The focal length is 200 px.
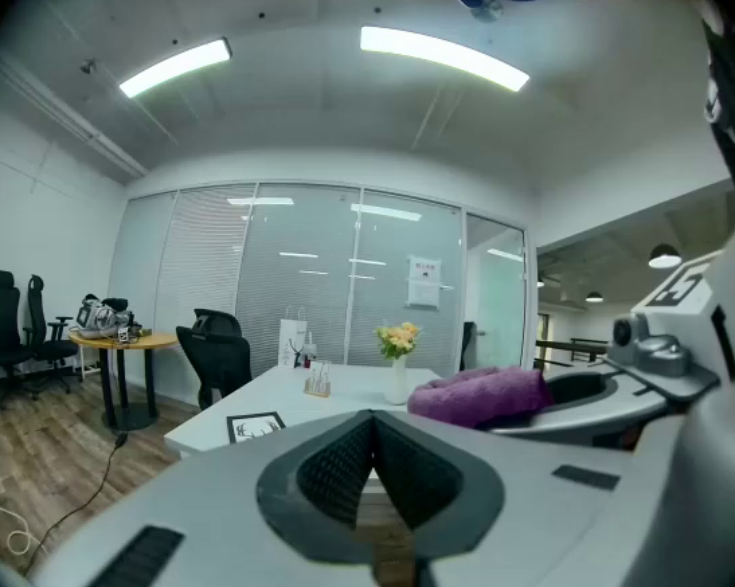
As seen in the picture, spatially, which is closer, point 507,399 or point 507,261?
point 507,399

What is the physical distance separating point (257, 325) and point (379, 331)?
1453mm

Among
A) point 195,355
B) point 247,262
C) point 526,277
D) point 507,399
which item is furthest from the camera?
point 526,277

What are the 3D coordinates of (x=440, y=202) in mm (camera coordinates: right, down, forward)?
(763, -981, 2005)

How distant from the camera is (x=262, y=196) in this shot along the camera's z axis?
6.195 feet

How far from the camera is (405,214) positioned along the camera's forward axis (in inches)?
77.76

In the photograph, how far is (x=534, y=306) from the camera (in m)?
1.955

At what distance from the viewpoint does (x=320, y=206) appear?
191.7 centimetres

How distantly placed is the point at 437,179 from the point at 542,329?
2.163 m

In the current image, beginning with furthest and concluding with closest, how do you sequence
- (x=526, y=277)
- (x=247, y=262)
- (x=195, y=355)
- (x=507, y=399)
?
(x=526, y=277)
(x=247, y=262)
(x=195, y=355)
(x=507, y=399)

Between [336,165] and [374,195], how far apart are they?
0.533m

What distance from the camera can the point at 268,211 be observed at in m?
1.876

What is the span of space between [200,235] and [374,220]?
1.850 m

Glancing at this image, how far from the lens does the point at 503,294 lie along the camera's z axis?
209.0 cm

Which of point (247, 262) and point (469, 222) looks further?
point (469, 222)

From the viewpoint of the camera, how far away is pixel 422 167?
6.726 ft

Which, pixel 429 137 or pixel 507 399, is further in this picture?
pixel 429 137

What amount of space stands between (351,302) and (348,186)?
3.858ft

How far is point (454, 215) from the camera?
79.86 inches

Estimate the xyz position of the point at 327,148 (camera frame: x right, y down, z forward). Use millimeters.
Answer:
(-447, -1614, 1991)

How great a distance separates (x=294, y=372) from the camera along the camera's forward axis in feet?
3.411

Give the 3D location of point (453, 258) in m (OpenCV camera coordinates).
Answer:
(0.874, -0.365, 1.969)

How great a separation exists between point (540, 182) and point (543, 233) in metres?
0.856
